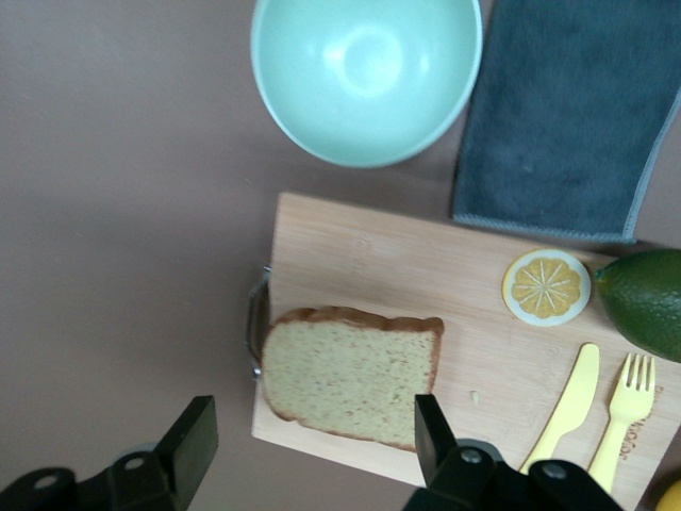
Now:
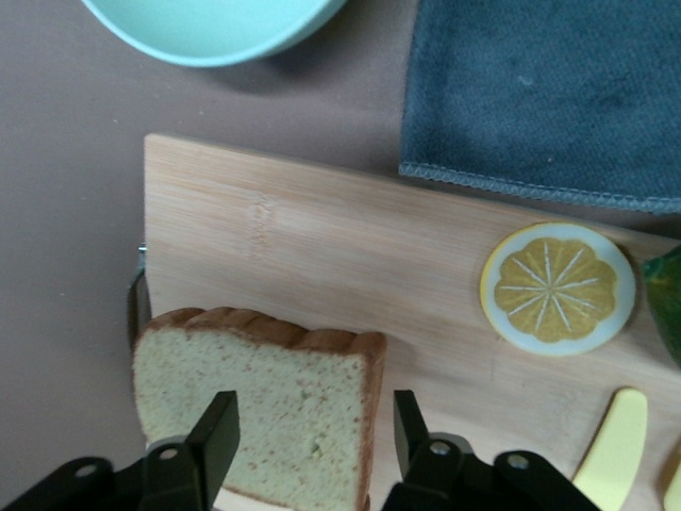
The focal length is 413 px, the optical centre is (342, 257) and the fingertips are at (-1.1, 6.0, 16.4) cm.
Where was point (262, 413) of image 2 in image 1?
[360, 375]
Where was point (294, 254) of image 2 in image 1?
[382, 270]
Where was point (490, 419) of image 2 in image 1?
[506, 369]
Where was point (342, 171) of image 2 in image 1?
[417, 218]
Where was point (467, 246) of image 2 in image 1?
[495, 263]
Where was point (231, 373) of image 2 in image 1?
[340, 349]
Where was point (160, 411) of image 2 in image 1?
[281, 380]
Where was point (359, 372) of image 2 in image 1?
[429, 343]
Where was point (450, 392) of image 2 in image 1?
[482, 353]
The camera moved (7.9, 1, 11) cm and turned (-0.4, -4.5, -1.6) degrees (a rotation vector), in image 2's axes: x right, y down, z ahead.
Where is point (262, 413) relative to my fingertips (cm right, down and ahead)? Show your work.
Same point in image 1: (360, 375)
Lens distortion: small
Without the rotation = (360, 375) rotated by (0.4, 4.5, 1.6) degrees = (389, 374)
Parallax in x = 389 - 262 = 127 px
Pixels from centre = 389 - 342 = 47 px
Depth = (focal length × move right - pixels from centre × move ahead) / parallax = (413 × 7.9 - 47 × 11) / 127 = (3262.7 - 517) / 127 = 2745.7 / 127 = 21.6 cm
Right of the camera = (x - centre x) × depth / focal length = (262 - 342) × 21.6 / 413 = -4.2 cm
Down from the camera = (y - centre y) × depth / focal length = (413 - 257) × 21.6 / 413 = 8.2 cm
From the fingertips = (right, down, depth) - fingertips = (-4.2, 8.2, 21.6) - (-1.1, 6.0, 16.4) = (-3.1, 2.2, 5.2) cm
Would the fingertips close on that exact spot? no
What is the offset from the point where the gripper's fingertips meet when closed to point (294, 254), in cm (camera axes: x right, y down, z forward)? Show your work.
Same point in image 1: (382, 270)
Lens distortion: small
Without the rotation = (382, 270) rotated by (0.4, 4.5, 1.6) degrees = (415, 269)
Parallax in x = 415 - 294 = 121 px
Pixels from centre = 415 - 342 = 73 px
Depth = (focal length × move right - pixels from centre × move ahead) / parallax = (413 × 7.9 - 73 × 11) / 121 = (3262.7 - 803) / 121 = 2459.7 / 121 = 20.3 cm
Right of the camera = (x - centre x) × depth / focal length = (294 - 342) × 20.3 / 413 = -2.4 cm
Down from the camera = (y - centre y) × depth / focal length = (254 - 257) × 20.3 / 413 = -0.1 cm
From the fingertips = (right, down, depth) - fingertips = (-2.4, -0.1, 20.3) - (-1.1, 6.0, 16.4) = (-1.3, -6.1, 3.9) cm
Would the fingertips close on that exact spot? no
